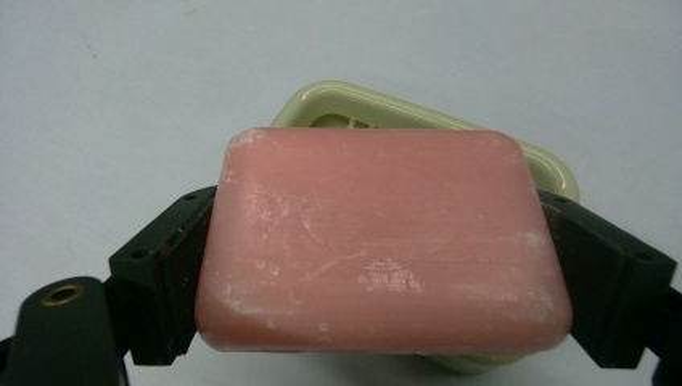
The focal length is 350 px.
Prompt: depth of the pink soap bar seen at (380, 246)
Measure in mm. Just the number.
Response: 70

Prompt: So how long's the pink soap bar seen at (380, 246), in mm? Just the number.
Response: 71

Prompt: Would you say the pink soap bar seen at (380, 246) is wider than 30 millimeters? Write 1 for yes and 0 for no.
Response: 1

